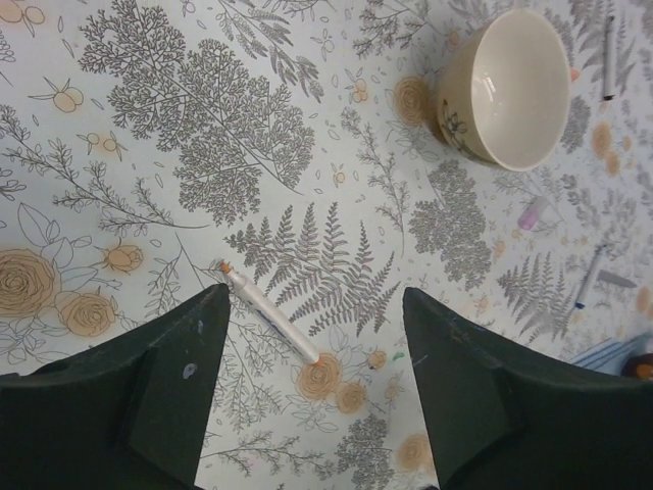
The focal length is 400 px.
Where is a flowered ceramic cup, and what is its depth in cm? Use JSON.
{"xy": [504, 89], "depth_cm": 33.8}
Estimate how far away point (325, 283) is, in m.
0.31
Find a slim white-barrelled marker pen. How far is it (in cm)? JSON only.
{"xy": [246, 290], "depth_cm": 27.5}
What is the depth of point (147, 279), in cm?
25.2
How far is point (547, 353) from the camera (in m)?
0.47
